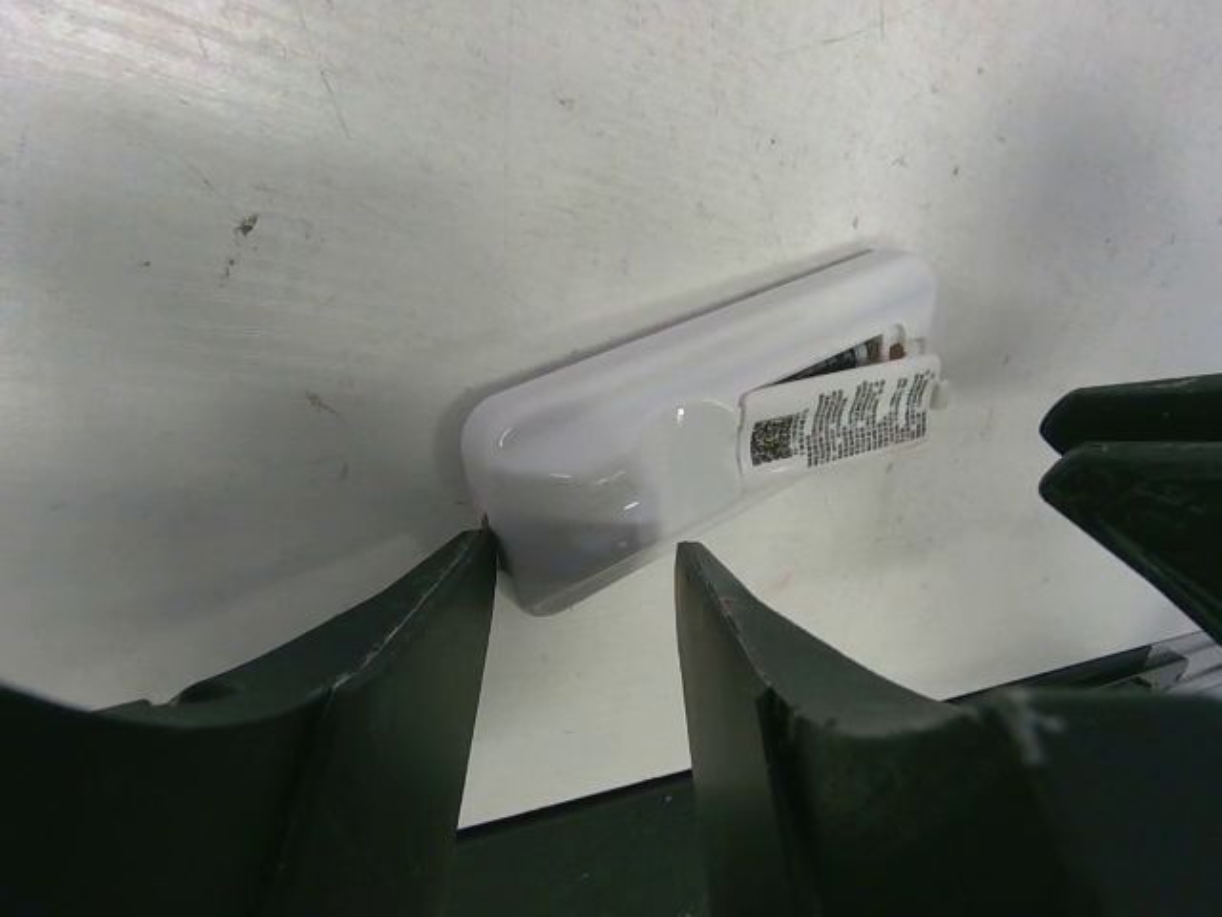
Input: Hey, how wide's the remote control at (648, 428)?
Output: 0.042 m.
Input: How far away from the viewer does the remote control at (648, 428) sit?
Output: 0.146 m.
